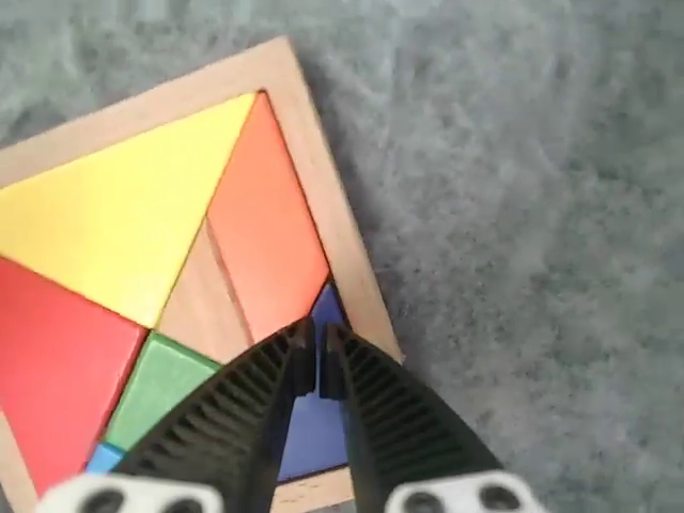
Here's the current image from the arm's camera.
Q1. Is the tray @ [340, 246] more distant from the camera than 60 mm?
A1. Yep

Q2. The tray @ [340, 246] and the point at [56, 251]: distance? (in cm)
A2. 7.7 cm

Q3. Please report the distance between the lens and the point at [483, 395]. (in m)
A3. 0.137 m

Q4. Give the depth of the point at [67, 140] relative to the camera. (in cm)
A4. 12.9 cm

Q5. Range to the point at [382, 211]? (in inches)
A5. 5.2 in

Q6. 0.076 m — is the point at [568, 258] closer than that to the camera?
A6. Nope

